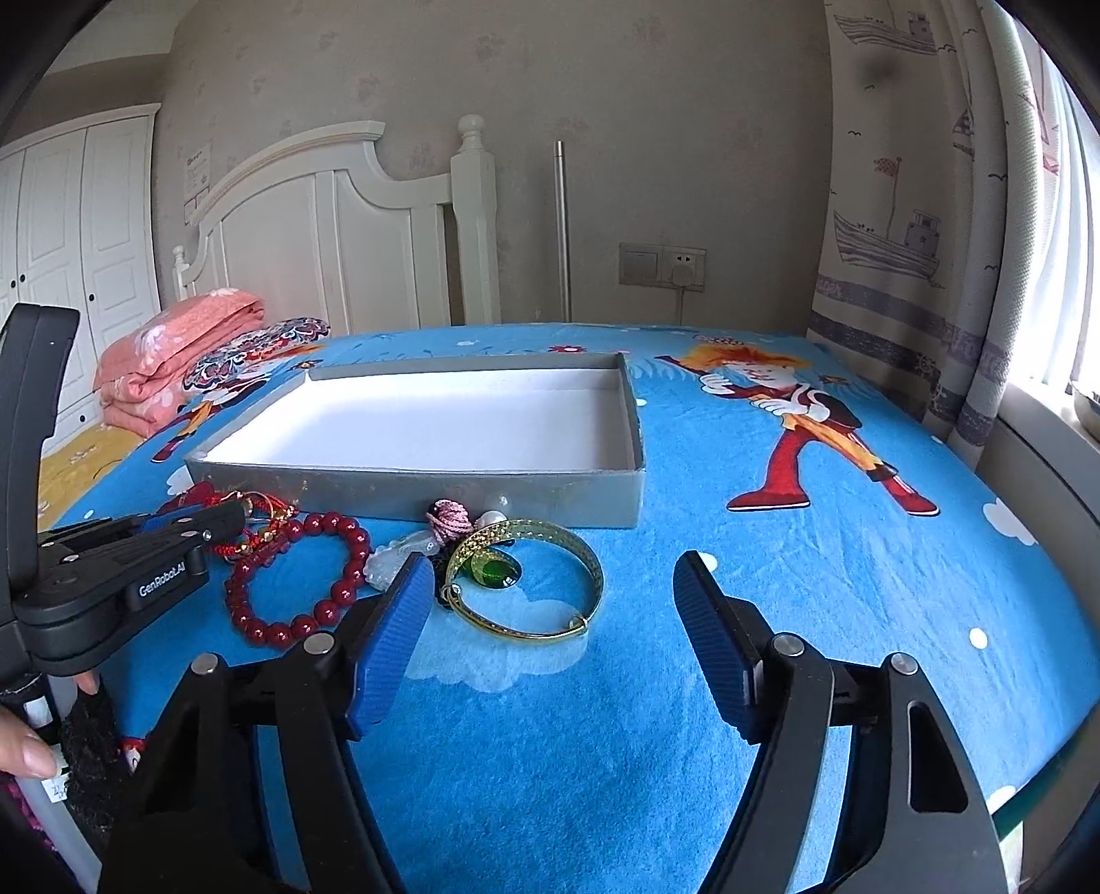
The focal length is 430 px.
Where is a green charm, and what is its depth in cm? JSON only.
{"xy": [494, 569], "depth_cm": 17.0}
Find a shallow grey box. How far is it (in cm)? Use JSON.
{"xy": [524, 436], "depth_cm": 27.5}
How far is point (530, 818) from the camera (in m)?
0.086
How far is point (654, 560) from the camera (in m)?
0.177
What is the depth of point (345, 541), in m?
0.192
